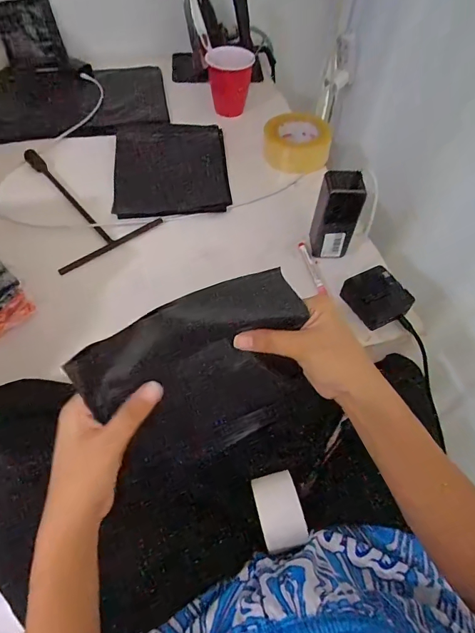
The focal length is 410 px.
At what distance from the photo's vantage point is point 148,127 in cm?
82.4

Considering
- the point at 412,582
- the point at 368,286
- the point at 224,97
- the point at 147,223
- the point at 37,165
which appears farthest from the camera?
the point at 224,97

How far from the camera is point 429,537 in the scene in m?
0.340

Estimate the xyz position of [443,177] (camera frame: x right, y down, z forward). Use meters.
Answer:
(0.419, -0.284, 0.832)

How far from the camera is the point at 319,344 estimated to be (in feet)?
1.034

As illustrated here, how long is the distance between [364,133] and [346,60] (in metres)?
0.167

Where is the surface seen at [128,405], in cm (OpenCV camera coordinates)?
(-7.9, 6.5, 29.5)

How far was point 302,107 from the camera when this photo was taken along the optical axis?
128.6cm

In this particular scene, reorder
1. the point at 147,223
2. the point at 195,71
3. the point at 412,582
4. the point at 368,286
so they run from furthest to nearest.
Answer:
1. the point at 195,71
2. the point at 147,223
3. the point at 368,286
4. the point at 412,582

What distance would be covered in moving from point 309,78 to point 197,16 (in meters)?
0.437

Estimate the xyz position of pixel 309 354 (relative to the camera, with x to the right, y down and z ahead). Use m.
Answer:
(0.056, 0.030, 0.317)

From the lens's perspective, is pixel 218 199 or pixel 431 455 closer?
pixel 431 455

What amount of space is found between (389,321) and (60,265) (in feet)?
1.598

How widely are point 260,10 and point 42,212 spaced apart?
97.6 cm

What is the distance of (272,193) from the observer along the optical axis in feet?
2.445

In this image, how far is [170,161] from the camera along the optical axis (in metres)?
0.759

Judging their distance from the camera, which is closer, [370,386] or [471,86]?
[370,386]

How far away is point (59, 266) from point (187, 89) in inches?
20.63

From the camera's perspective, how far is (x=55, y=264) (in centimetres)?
61.6

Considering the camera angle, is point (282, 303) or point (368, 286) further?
point (368, 286)

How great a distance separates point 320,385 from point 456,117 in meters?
0.690

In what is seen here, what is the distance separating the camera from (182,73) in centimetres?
101.1

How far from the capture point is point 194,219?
2.239ft
